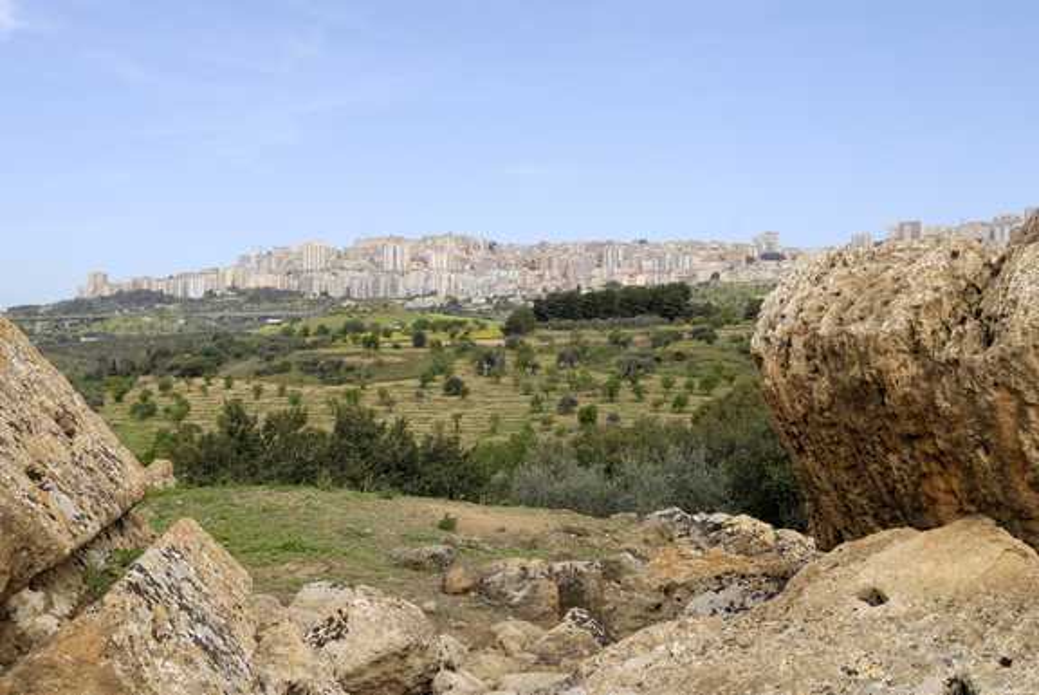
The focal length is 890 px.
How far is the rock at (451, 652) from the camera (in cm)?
766.0
